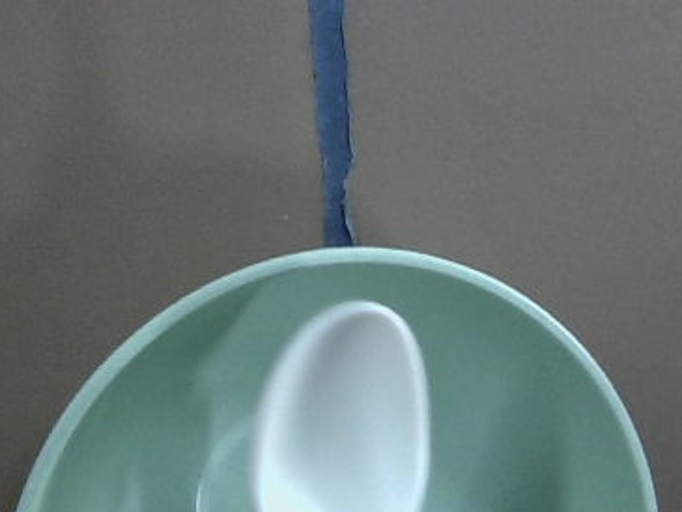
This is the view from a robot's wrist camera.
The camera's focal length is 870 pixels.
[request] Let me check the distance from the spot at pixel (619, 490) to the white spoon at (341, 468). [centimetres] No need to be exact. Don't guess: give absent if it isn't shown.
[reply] approx 6 centimeters
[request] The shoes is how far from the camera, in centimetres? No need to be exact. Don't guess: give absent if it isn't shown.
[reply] absent
